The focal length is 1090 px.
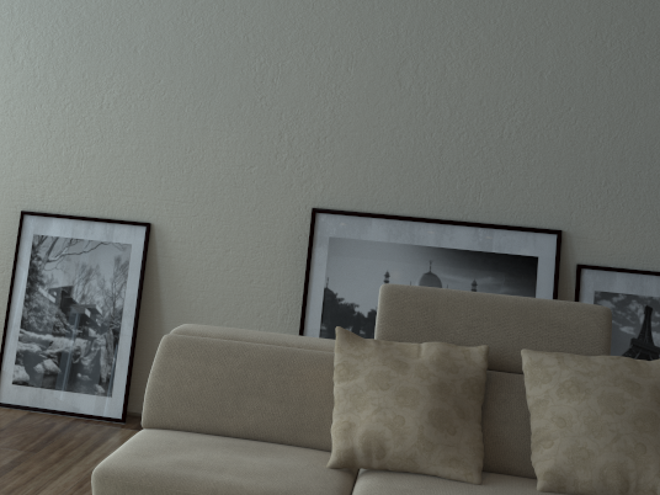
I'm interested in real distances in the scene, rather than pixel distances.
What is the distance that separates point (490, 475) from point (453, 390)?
0.95 feet

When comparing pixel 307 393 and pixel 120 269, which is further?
pixel 120 269

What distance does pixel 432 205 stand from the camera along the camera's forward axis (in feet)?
17.5

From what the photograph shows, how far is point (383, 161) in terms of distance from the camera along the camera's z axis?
535cm

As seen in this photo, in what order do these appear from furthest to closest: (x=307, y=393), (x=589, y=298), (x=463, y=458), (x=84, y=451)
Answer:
1. (x=589, y=298)
2. (x=84, y=451)
3. (x=307, y=393)
4. (x=463, y=458)

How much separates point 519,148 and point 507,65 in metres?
0.40

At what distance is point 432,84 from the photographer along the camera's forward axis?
5302 millimetres

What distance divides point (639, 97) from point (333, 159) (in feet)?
4.76

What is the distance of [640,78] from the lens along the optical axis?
5.20 m

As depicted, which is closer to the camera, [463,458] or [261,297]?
[463,458]

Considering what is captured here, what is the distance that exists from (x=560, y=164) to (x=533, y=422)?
1945 millimetres

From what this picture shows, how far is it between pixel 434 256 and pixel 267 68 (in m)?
1.23

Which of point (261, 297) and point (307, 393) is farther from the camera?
point (261, 297)

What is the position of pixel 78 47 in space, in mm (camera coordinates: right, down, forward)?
(-1293, -1028, 5479)

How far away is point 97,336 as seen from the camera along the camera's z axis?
5.44 m

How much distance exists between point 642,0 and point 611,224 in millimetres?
1051

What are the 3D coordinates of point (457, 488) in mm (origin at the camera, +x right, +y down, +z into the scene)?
(384, 733, 3457)

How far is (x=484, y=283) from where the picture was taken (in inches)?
208

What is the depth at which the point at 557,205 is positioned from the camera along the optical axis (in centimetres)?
528

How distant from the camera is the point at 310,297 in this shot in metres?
5.34

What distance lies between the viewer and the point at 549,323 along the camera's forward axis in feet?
12.6

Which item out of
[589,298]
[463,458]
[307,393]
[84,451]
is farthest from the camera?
[589,298]

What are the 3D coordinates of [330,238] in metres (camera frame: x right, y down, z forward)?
(0.00, -0.05, 5.36)
